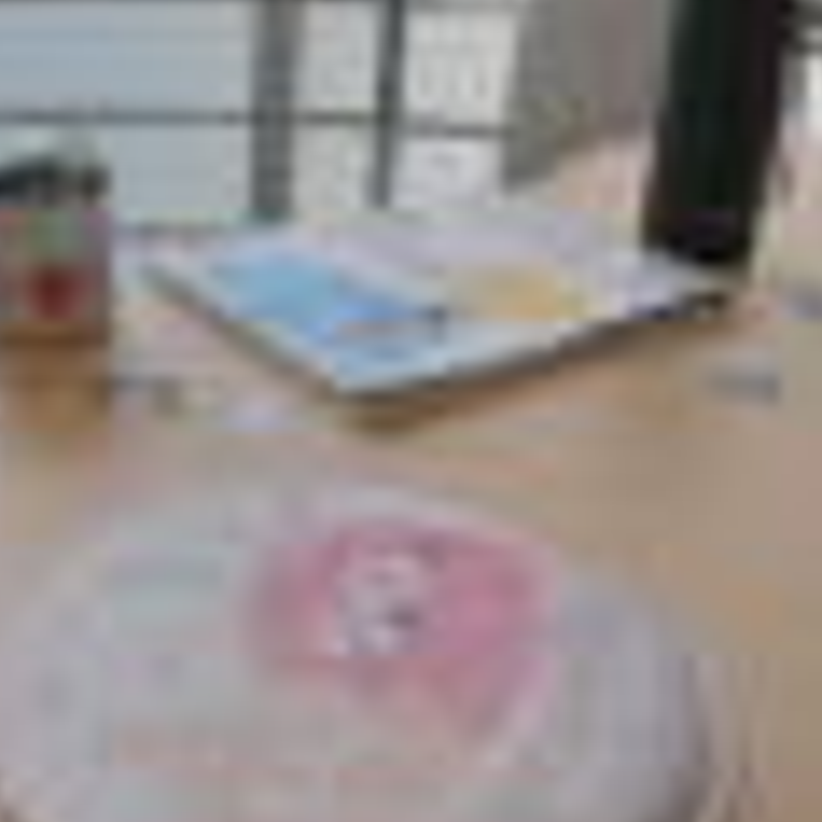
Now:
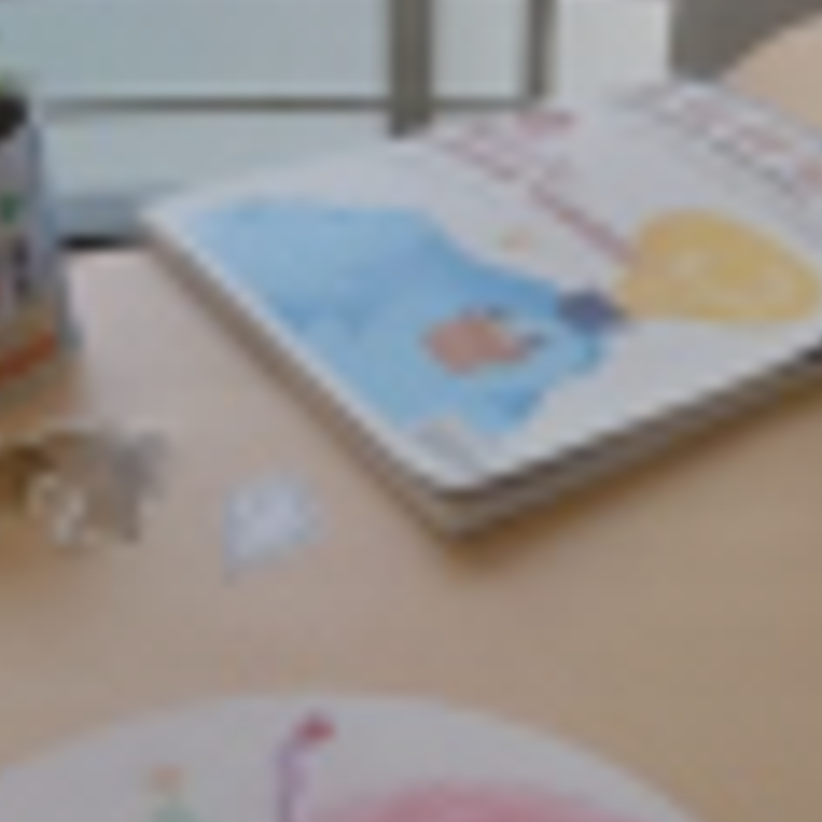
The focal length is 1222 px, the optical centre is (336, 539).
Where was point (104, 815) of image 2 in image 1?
[190, 530]
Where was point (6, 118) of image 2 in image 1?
[94, 178]
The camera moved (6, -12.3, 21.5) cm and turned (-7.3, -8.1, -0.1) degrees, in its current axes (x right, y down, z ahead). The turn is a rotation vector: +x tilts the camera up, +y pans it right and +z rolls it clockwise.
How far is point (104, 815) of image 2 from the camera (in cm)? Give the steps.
In image 1: (190, 530)
Lens distortion: small
With the camera's turn undone = (190, 530) rotated by (7.3, 8.1, 0.1) degrees = (363, 374)
Disparity in y = 374 − 815 = -441 px
Pixels from centre = 374 − 539 = -165 px
Depth = (focal length × move down − pixels from centre × move ahead) / disparity = (1222 × (-12.3) − (-165) × 21.5) / (-441) = (-15030.6 − (-3547.5)) / (-441) = -11483.1 / (-441) = 26.0 cm
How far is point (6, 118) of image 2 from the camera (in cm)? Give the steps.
In image 1: (94, 178)
Lens distortion: too large to triangulate
Depth by eye ≈ 33.8 cm
